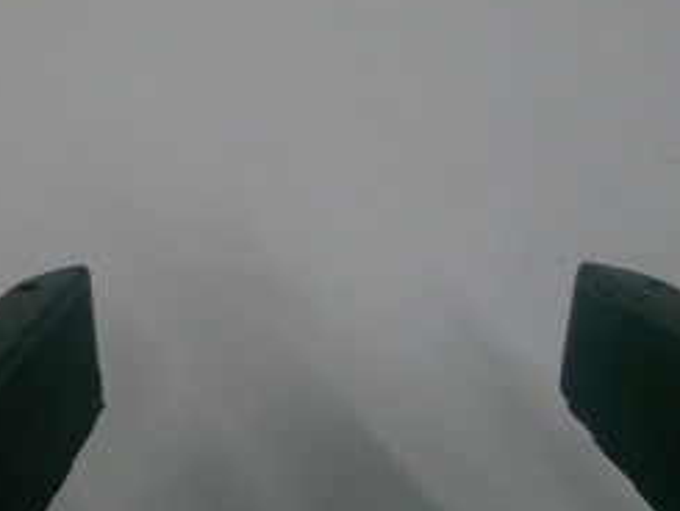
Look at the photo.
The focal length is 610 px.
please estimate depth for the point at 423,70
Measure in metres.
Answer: It's roughly 0.200 m from the lens.
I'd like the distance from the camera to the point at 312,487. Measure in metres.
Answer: Maybe 0.120 m.
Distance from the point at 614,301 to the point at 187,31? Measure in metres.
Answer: 0.150 m or so.
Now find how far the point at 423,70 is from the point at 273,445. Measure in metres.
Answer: Around 0.132 m, point to point.
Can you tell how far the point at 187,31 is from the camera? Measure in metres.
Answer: About 0.184 m from the camera.
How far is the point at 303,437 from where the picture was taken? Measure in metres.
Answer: It's 0.126 m away.
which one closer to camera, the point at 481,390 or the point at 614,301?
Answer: Pretty sure it's the point at 614,301.
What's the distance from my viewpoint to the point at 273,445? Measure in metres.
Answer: It's 0.123 m away.
